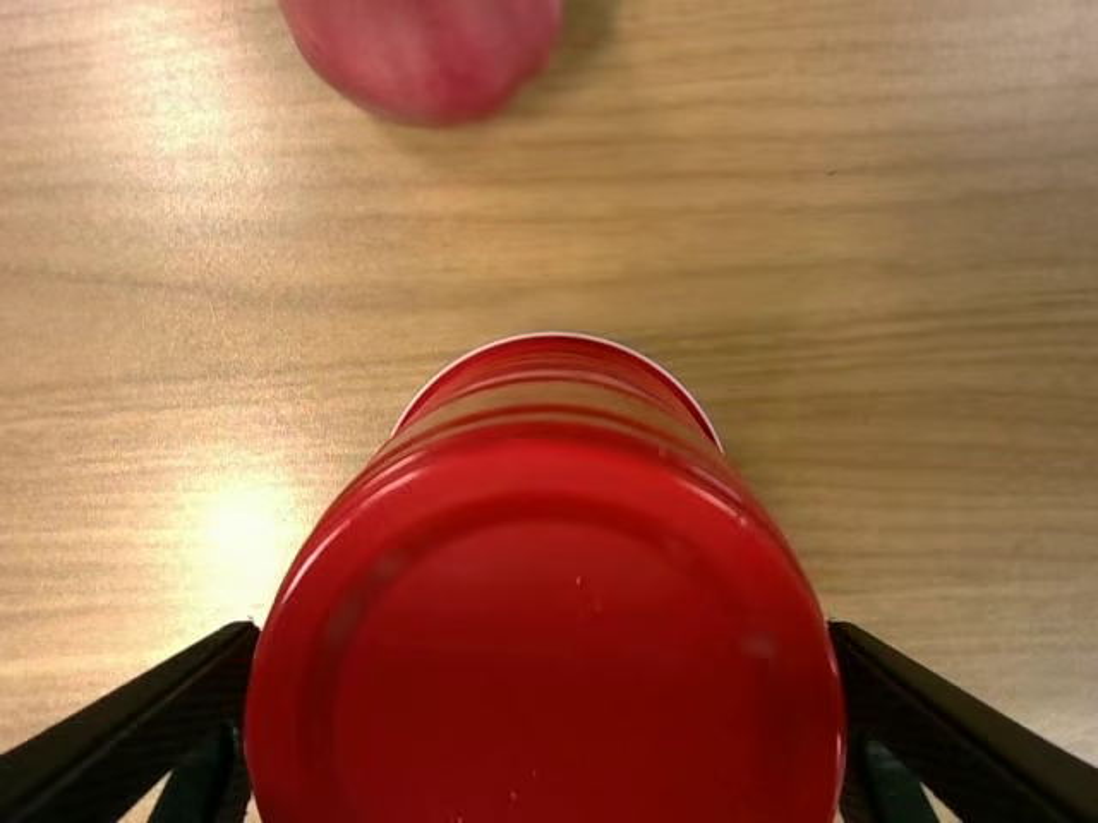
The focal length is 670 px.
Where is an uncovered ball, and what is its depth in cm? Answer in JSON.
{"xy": [421, 52], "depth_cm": 13.7}
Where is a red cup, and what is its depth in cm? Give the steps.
Location: (549, 636)
Edges: (285, 578), (805, 578)
Apparent size = 805 - 285 = 520 px
Real size ≈ 5.6 cm
Distance from the camera = focal length · real size / apparent size = 670 · 5.6 / 520 = 7.2 cm
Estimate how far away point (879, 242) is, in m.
0.176
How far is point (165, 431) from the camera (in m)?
0.184
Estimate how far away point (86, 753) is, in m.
0.067
